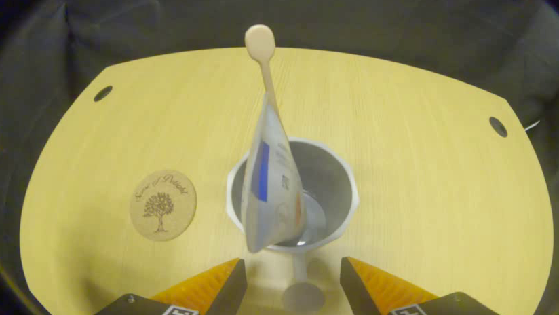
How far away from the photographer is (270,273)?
16.9 centimetres

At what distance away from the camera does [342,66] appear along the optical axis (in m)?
0.349

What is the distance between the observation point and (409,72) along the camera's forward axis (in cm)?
35.3

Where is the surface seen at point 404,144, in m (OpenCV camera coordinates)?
(0.155, -0.023, 0.249)

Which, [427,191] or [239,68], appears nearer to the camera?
[427,191]

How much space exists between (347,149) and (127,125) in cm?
31.6

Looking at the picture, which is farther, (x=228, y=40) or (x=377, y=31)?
(x=228, y=40)

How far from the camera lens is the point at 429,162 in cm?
23.2

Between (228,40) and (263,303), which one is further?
(228,40)

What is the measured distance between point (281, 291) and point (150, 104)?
34.3 cm

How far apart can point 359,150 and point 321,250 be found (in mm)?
132

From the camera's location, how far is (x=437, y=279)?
15.1cm

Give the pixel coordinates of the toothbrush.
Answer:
(260, 45)

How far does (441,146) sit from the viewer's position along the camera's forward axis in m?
0.247

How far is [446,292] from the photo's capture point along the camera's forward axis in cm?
14.0

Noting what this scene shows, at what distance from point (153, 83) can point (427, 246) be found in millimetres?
489

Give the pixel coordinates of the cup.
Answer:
(330,181)

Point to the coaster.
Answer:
(163, 204)

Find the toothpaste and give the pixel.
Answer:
[270, 191]

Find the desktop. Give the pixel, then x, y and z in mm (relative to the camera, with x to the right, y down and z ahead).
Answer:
(418, 191), at (153, 38, 211)

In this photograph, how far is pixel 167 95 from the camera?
316mm

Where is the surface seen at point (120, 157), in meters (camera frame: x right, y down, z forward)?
(-0.217, -0.009, 0.249)
